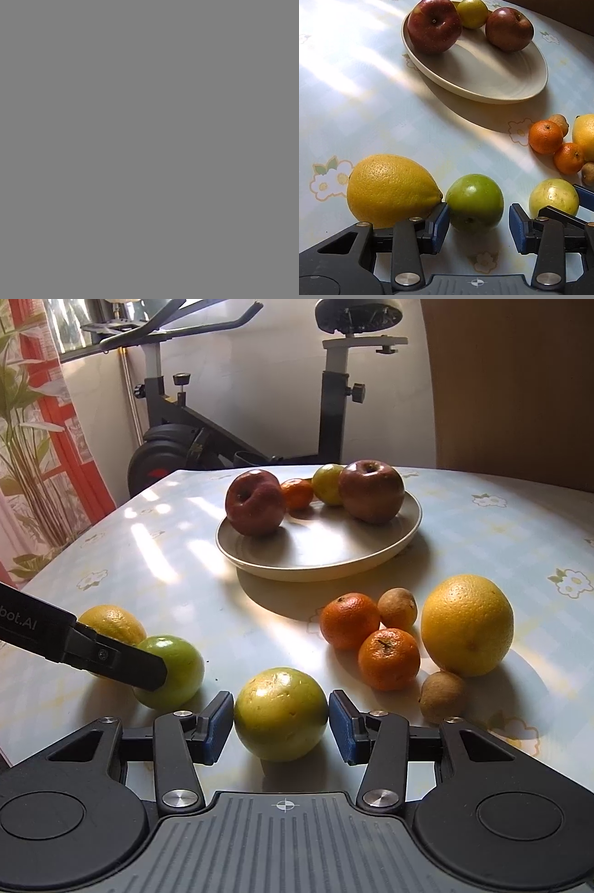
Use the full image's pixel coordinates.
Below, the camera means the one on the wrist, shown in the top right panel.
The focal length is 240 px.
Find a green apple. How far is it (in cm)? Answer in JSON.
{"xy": [474, 202], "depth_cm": 14.2}
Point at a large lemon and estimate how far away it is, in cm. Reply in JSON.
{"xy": [391, 189], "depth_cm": 13.2}
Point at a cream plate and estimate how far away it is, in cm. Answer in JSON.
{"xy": [498, 85], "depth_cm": 27.9}
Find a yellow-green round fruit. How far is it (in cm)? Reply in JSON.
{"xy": [552, 196], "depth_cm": 19.4}
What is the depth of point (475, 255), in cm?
18.1
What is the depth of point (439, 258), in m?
0.169
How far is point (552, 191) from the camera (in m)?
0.197
